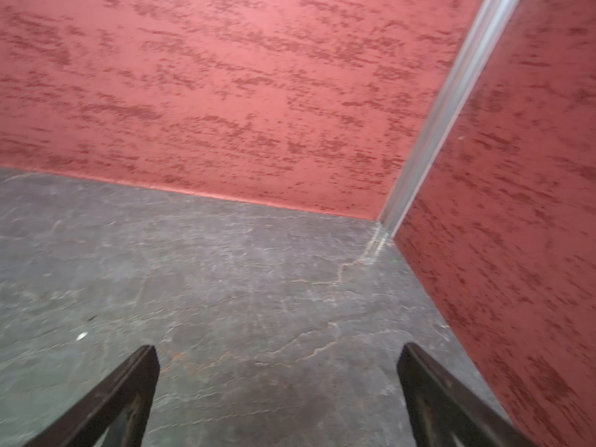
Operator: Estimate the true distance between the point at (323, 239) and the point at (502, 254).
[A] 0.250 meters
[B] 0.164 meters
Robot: [A]
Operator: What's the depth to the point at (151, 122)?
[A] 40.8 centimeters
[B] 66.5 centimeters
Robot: [A]
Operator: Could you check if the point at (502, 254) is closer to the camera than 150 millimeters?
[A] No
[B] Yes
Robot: [A]
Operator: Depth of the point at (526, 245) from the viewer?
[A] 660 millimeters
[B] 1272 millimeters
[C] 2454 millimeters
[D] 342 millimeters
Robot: [D]
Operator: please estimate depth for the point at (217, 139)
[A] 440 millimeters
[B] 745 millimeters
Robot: [A]
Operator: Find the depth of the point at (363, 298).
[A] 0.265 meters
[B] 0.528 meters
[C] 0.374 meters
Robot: [C]
